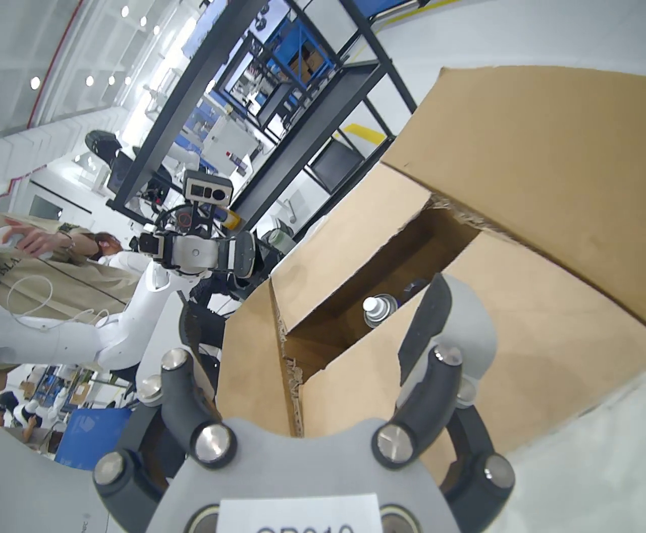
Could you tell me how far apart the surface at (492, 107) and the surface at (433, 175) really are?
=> 7.5 cm or so.
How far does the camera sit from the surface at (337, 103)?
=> Its depth is about 73.4 cm.
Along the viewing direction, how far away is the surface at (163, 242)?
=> Depth: 29.3 cm.
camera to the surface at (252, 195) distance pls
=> Depth: 90.2 cm.
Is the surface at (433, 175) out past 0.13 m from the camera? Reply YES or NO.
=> YES
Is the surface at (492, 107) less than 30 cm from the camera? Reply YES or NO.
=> YES
